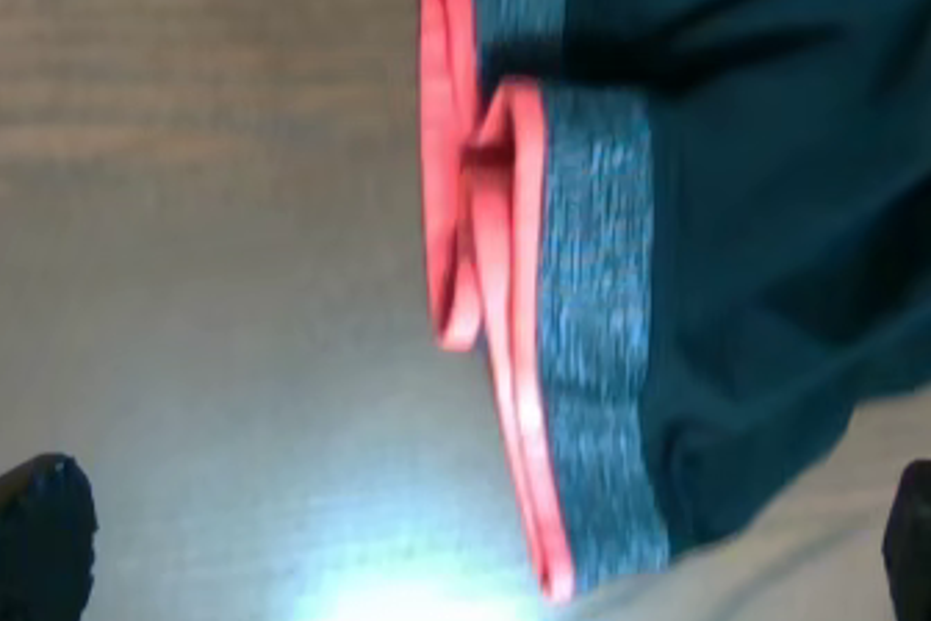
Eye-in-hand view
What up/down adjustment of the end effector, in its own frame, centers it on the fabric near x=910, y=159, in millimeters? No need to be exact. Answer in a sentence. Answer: The gripper should go 67 mm down.
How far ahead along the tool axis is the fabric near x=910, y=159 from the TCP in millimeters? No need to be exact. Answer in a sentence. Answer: I'd say 238 mm.
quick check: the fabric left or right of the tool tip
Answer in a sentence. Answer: The answer is right.
